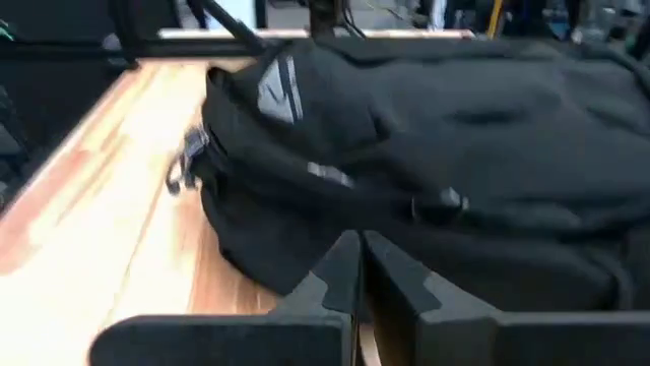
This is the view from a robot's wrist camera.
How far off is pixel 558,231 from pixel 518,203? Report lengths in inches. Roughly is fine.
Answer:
1
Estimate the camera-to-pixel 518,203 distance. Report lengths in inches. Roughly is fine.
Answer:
8
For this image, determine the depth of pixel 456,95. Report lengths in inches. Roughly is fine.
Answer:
10
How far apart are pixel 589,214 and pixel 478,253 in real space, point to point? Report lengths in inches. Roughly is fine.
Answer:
3
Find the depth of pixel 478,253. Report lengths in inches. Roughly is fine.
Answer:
7
